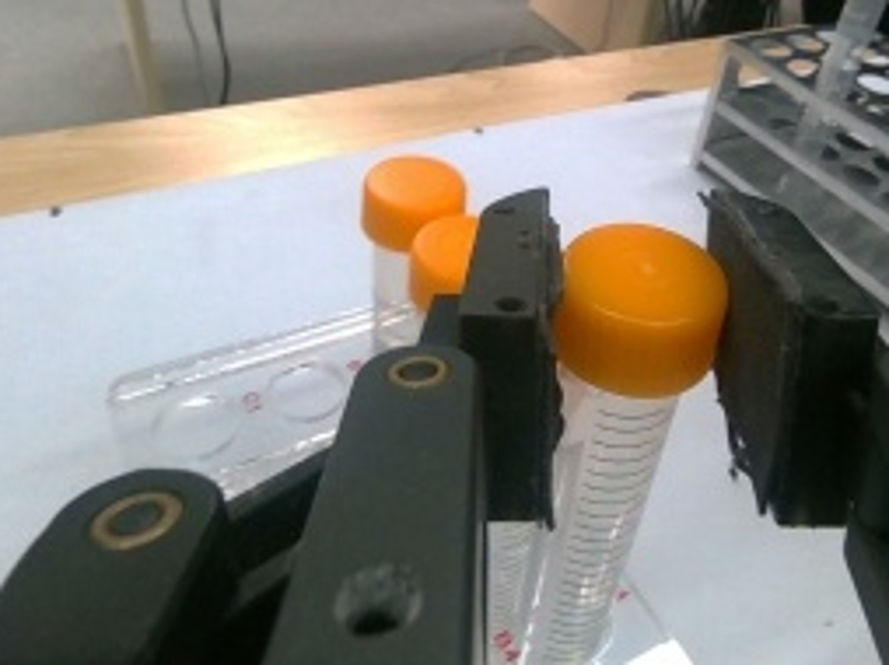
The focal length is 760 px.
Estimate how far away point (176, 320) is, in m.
0.276
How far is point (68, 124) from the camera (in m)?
1.589
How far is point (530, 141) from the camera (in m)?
0.411
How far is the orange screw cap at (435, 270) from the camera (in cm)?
14.6
